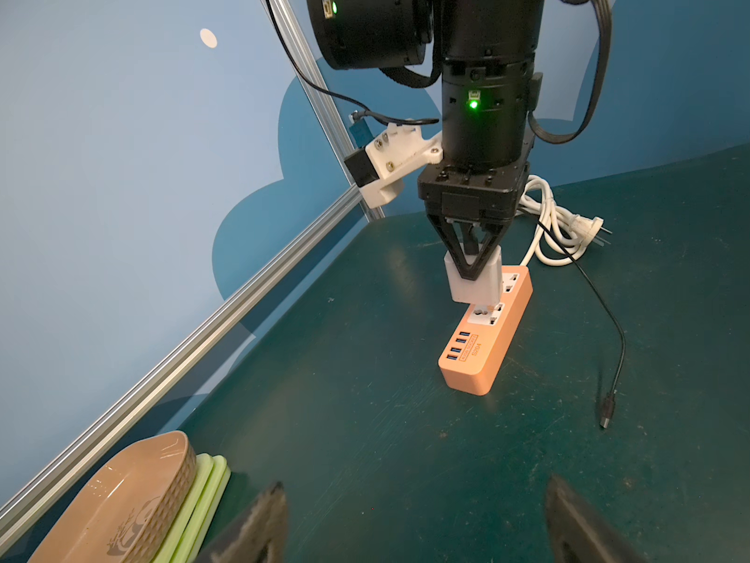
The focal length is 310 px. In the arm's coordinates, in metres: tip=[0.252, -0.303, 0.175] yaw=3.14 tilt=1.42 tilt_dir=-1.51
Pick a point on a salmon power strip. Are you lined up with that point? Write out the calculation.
Salmon power strip: pixel (480, 351)
Going straight down, the gripper lands: below the picture
Gap right in the picture ≈ 0.016 m
Gap up in the picture ≈ 0.170 m
Picture right, in the arm's axes = (cos(yaw), sin(yaw)) = (cos(3.14), sin(3.14)) = (-1.000, 0.002)
Picture up, in the arm's axes = (-sin(yaw), cos(yaw)) = (-0.002, -1.000)
Move = gap right × picture right + gap up × picture up = 0.016 × (-1.000, 0.002) + 0.170 × (-0.002, -1.000) = (-0.016, -0.170) m
New position = tip + move = (0.252, -0.303) + (-0.016, -0.170) = (0.236, -0.473) m
Length of the move = √((-0.016)² + (-0.170)²) = 0.171 m
Lined up (within 0.02 m)? 0.171 ≥ 0.02, so no
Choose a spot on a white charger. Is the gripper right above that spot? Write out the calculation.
White charger: pixel (473, 285)
Going straight down, the gripper lands: below the picture
Gap right in the picture ≈ 0.027 m
Gap up in the picture ≈ 0.211 m
Picture right, in the arm's axes = (cos(yaw), sin(yaw)) = (cos(3.14), sin(3.14)) = (-1.000, 0.002)
Picture up, in the arm's axes = (-sin(yaw), cos(yaw)) = (-0.002, -1.000)
Move = gap right × picture right + gap up × picture up = 0.027 × (-1.000, 0.002) + 0.211 × (-0.002, -1.000) = (-0.027, -0.211) m
New position = tip + move = (0.252, -0.303) + (-0.027, -0.211) = (0.225, -0.514) m
Length of the move = √((-0.027)² + (-0.211)²) = 0.213 m
Lined up (within 0.02 m)? 0.213 ≥ 0.02, so no
